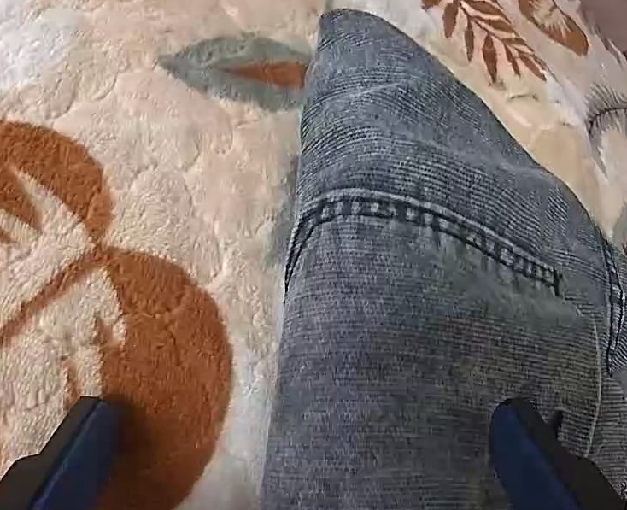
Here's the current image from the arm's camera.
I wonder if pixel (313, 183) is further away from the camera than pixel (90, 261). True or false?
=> true
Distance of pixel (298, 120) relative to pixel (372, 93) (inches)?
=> Close to 1.5 in.
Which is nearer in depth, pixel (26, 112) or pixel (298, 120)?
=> Going with pixel (26, 112).
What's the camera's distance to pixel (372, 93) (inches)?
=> Its depth is about 6.0 in.
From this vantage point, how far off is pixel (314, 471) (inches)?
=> It's 4.4 in away.
